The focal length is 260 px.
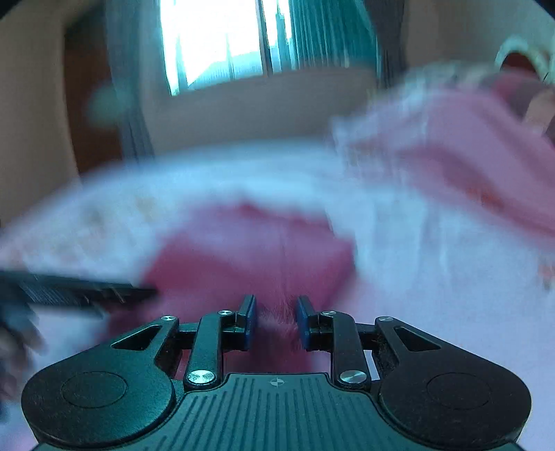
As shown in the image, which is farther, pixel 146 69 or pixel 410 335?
pixel 146 69

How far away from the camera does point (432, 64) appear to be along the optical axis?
1.156 meters

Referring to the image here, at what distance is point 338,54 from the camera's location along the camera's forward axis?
1420 millimetres

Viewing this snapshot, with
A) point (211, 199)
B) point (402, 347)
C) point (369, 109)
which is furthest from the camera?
point (369, 109)

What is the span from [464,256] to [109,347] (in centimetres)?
30.0

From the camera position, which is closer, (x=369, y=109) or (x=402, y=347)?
(x=402, y=347)

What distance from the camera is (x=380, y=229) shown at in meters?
0.294

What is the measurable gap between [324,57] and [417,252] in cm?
176.4

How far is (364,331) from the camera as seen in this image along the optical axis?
87mm

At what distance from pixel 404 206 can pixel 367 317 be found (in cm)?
21.8

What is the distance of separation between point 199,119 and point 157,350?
1870 millimetres

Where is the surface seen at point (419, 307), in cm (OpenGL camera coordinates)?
(11.4, -5.6, -18.1)

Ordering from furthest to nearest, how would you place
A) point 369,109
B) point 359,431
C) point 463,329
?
point 369,109, point 463,329, point 359,431

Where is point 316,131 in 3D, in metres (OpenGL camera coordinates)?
(0.245, 0.691, -1.547)

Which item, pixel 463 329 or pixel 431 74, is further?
pixel 431 74

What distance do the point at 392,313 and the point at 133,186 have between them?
31.19 inches

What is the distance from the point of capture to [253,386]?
0.053m

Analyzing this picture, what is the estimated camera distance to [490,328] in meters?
0.144

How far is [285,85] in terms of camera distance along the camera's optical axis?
1.452 meters

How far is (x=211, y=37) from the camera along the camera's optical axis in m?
1.445

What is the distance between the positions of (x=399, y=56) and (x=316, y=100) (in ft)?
2.063

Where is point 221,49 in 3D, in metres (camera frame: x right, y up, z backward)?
(-0.418, 1.394, -1.487)

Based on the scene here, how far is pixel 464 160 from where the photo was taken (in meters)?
0.333
